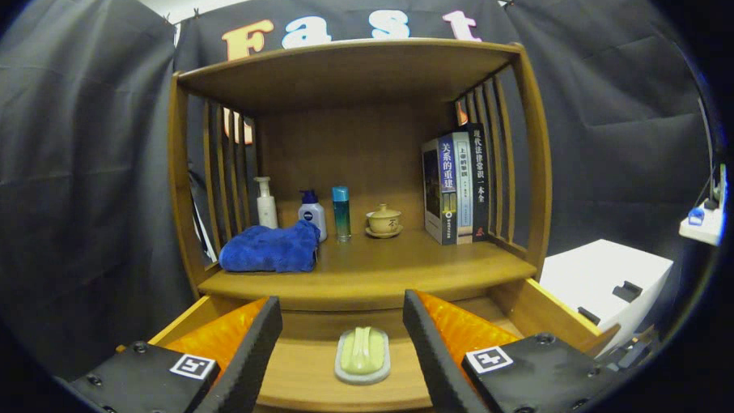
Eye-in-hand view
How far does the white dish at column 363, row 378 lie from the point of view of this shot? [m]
Roughly 0.279 metres
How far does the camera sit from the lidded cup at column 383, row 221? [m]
Roughly 0.642 metres
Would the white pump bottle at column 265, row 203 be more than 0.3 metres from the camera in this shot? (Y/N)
Y
